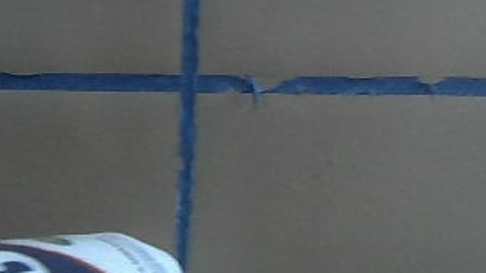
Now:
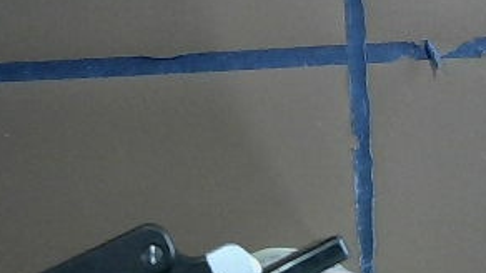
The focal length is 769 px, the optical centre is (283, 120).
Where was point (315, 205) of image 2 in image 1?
[140, 217]
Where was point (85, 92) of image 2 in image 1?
out of view
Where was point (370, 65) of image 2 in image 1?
[199, 95]
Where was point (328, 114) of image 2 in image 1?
[159, 135]
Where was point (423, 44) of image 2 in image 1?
[248, 78]
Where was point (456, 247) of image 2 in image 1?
[260, 265]
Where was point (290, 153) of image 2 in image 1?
[123, 169]
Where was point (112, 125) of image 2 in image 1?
out of view
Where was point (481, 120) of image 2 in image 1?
[293, 152]
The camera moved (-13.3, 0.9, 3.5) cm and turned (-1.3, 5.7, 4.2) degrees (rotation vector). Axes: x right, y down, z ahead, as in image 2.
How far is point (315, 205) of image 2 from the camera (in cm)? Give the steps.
In image 1: (140, 217)
Lens distortion: small
Without the rotation = (140, 217) rotated by (1.3, -5.7, -4.2) degrees = (67, 215)
Parallax in x = 67 - 315 = -248 px
Pixels from centre = 67 - 283 = -216 px
Depth = (focal length * move right - pixels from centre * move ahead) / parallax = (769 * (-13.3) - (-216) * 3.5) / (-248) = (-10227.7 - (-756)) / (-248) = -9471.7 / (-248) = 38.2 cm
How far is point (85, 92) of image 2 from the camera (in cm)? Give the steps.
In image 1: out of view, so can't triangulate
Estimated depth ≈ 39.0 cm
